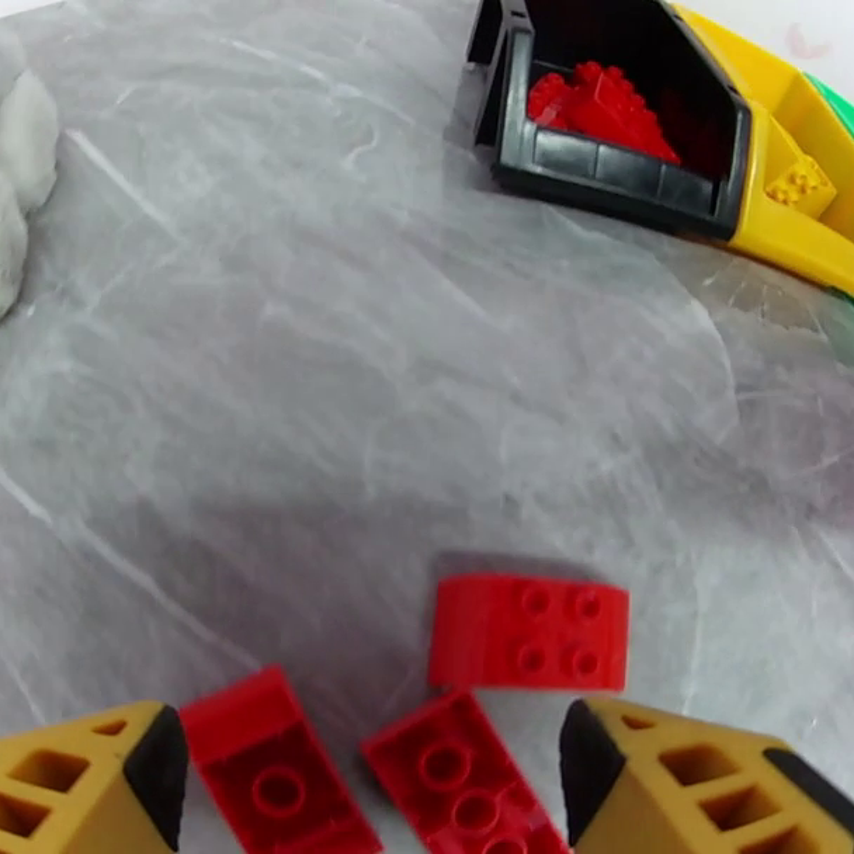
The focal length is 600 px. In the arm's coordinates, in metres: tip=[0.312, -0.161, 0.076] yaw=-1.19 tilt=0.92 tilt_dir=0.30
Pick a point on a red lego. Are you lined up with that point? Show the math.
Red lego: pixel (261, 763)
Where the gripper would land if lowered vertically: (356, 718)
Offset right in the picture ≈ -0.025 m
Offset up in the picture ≈ -0.012 m
Picture right, in the arm's axes = (cos(yaw), sin(yaw)) = (cos(-1.19), sin(-1.19)) = (0.372, -0.928)
Picture up, in the arm's axes = (-sin(yaw), cos(yaw)) = (0.928, 0.372)
Move = offset right × picture right + offset up × picture up = -0.025 × (0.372, -0.928) + (-0.012) × (0.928, 0.372) = (-0.020, 0.019) m
Goal = tip + move = (0.312, -0.161) + (-0.020, 0.019) = (0.292, -0.142) m
Length of the move = √((-0.020)² + 0.019²) = 0.028 m
Lined up (within 0.02 m)? 0.028 ≥ 0.02, so no
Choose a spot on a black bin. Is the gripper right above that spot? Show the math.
Black bin: pixel (527, 40)
Where the gripper would land if lowered vertically: (356, 718)
Offset right in the picture ≈ 0.055 m
Offset up in the picture ≈ 0.229 m
Picture right, in the arm's axes = (cos(yaw), sin(yaw)) = (cos(-1.19), sin(-1.19)) = (0.372, -0.928)
Picture up, in the arm's axes = (-sin(yaw), cos(yaw)) = (0.928, 0.372)
Move = offset right × picture right + offset up × picture up = 0.055 × (0.372, -0.928) + 0.229 × (0.928, 0.372) = (0.233, 0.034) m
Goal = tip + move = (0.312, -0.161) + (0.233, 0.034) = (0.545, -0.127) m
Length of the move = √(0.233² + 0.034²) = 0.235 m
Lined up (within 0.02 m)? 0.235 ≥ 0.02, so no
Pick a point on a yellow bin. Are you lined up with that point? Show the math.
Yellow bin: pixel (816, 205)
Where the gripper would land if lowered vertically: (356, 718)
Offset right in the picture ≈ 0.267 m
Offset up in the picture ≈ 0.241 m
Picture right, in the arm's axes = (cos(yaw), sin(yaw)) = (cos(-1.19), sin(-1.19)) = (0.372, -0.928)
Picture up, in the arm's axes = (-sin(yaw), cos(yaw)) = (0.928, 0.372)
Move = offset right × picture right + offset up × picture up = 0.267 × (0.372, -0.928) + 0.241 × (0.928, 0.372) = (0.323, -0.158) m
Goal = tip + move = (0.312, -0.161) + (0.323, -0.158) = (0.635, -0.319) m
Length of the move = √(0.323² + (-0.158)²) = 0.360 m
Lined up (within 0.02 m)? 0.360 ≥ 0.02, so no
